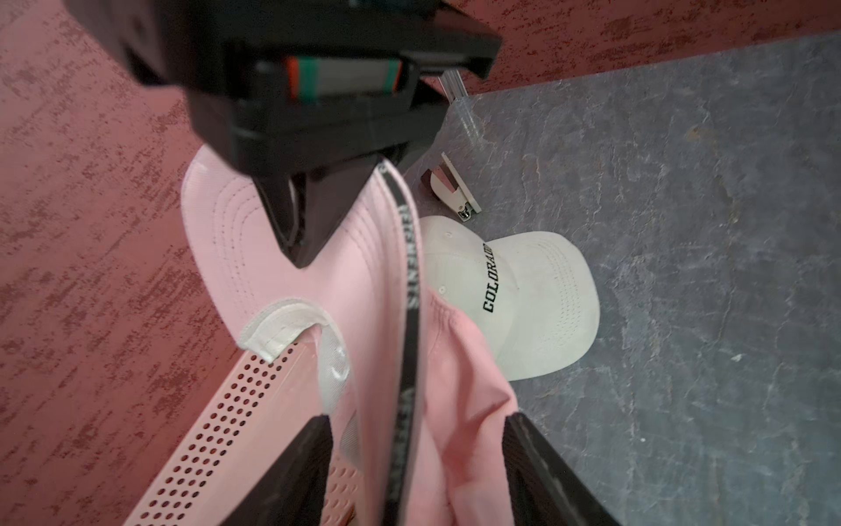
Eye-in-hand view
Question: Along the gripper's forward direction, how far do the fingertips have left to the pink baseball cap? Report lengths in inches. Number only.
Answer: 2.9

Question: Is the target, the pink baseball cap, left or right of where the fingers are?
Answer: left

